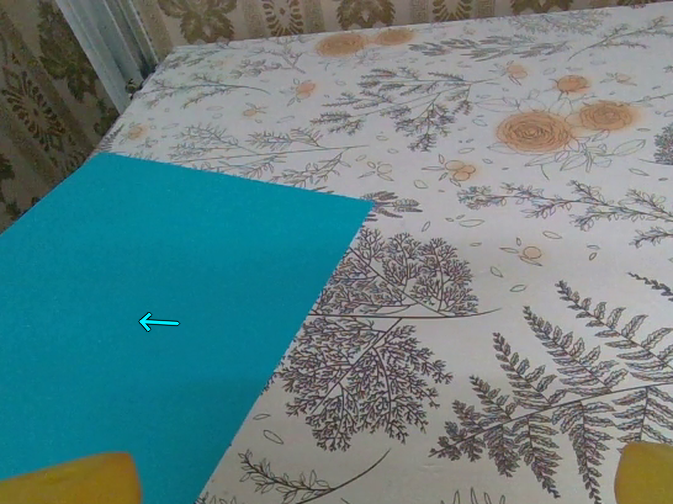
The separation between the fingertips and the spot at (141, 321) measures 159 mm.
